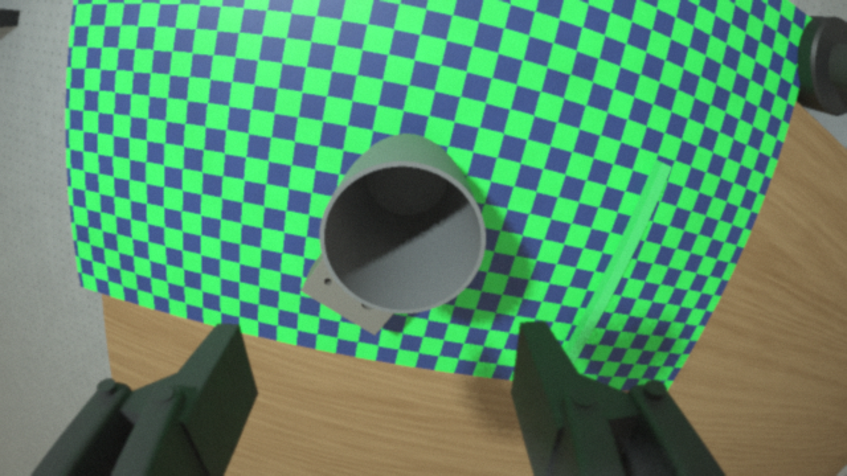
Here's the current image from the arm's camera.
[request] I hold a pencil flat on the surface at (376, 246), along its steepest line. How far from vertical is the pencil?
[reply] Around 4 degrees
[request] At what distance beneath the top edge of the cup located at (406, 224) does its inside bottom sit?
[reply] Around 10.7 cm
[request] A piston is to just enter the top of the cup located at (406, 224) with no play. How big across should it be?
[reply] Around 6.8 cm
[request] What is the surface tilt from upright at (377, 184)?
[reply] Around 90 degrees
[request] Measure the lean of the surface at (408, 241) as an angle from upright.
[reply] Around 6 degrees
